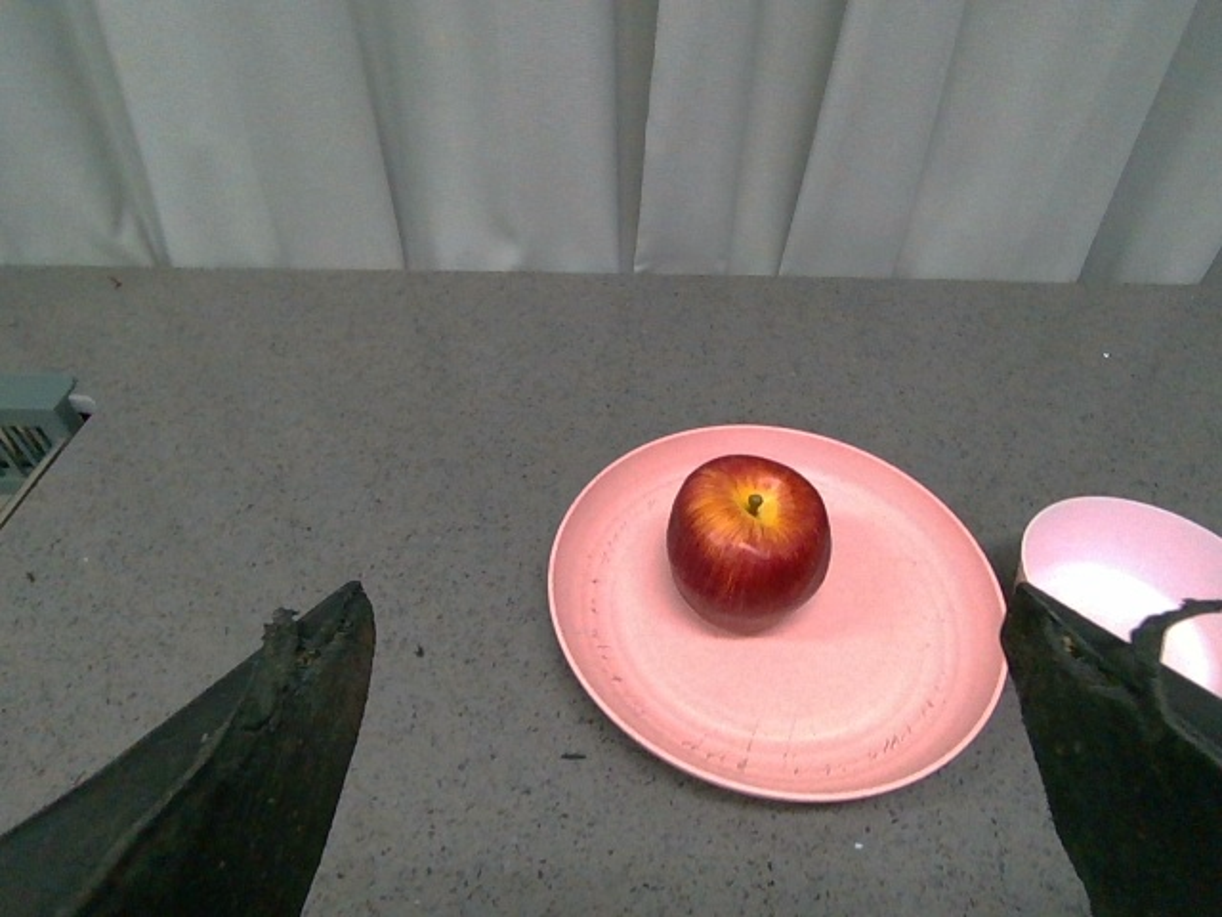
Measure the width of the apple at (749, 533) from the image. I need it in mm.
roughly 75 mm
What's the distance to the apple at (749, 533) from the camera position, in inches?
It's roughly 13.4 in from the lens.
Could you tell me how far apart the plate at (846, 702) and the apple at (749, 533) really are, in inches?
3.8 in or so.
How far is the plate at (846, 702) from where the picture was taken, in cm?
Its depth is about 35.8 cm.
